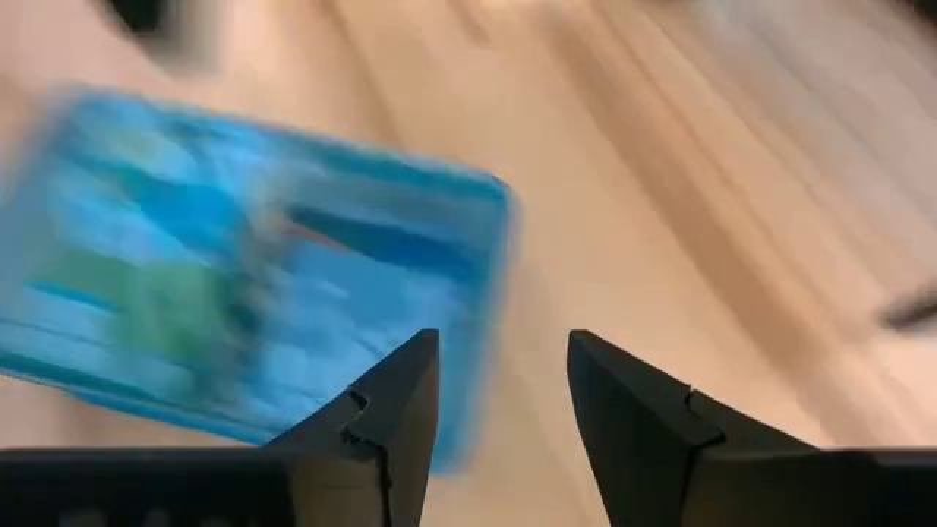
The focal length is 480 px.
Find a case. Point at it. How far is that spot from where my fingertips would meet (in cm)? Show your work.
Where the fingertips would meet: at (510, 347), depth ≈ 10.9 cm
Case: at (251, 264), depth ≈ 20.1 cm
Ahead = object depth − fingertip depth = 20.1 − 10.9 = 9.2 cm
Right of the fingertips ≈ -10.1 cm
Down from the fingertips ≈ -1.9 cm
Straight-line distance = √(ahead² + right² + down²) = √(9.2² + (-10.1)² + (-1.9)²) = 13.8 cm
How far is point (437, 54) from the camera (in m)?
0.307
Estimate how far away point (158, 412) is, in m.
0.173
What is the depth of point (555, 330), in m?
0.231
